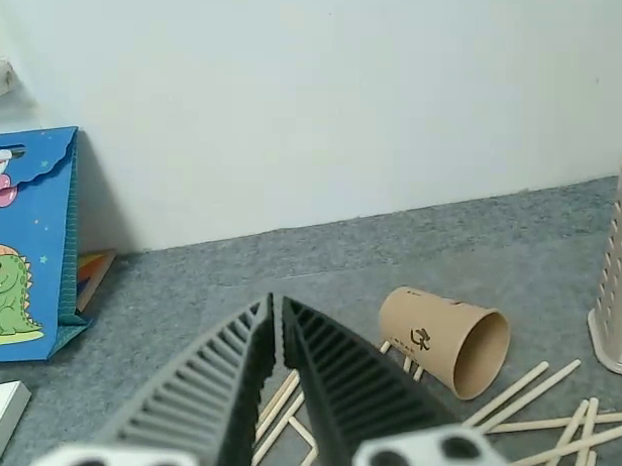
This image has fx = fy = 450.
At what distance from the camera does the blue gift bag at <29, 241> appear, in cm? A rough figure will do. roughly 49 centimeters
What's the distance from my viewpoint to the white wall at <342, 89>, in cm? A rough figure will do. roughly 51 centimeters
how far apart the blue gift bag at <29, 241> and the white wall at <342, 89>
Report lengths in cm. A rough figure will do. roughly 38 centimeters
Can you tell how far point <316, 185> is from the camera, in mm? roughly 573 millimeters
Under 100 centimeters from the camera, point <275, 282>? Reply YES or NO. YES
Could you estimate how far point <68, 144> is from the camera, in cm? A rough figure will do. roughly 52 centimeters
